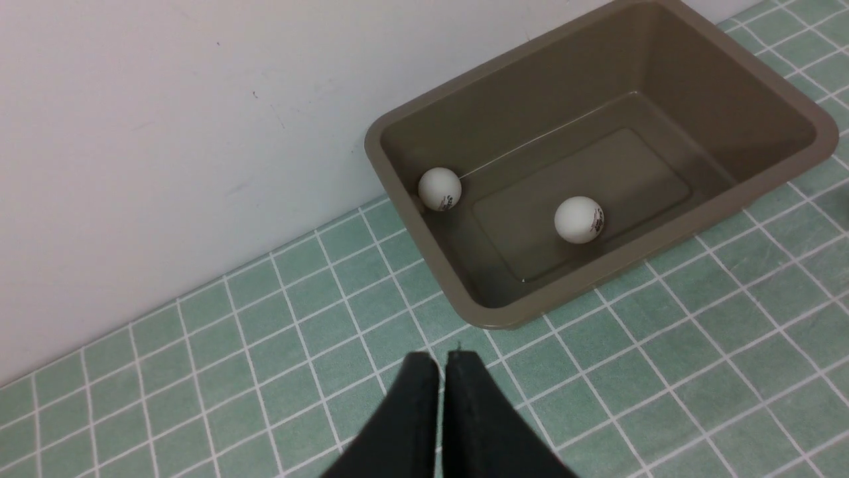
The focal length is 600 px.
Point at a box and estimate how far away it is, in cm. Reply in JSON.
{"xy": [504, 311], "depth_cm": 40.1}
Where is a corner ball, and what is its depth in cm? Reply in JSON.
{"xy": [440, 190], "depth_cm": 53.5}
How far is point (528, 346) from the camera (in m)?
0.478
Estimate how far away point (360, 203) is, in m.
0.589
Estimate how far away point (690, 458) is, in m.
0.413
